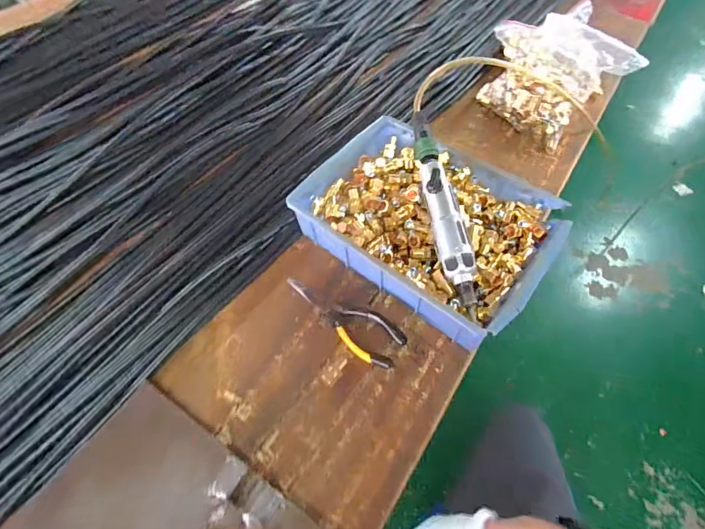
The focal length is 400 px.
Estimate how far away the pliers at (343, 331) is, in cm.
48.1
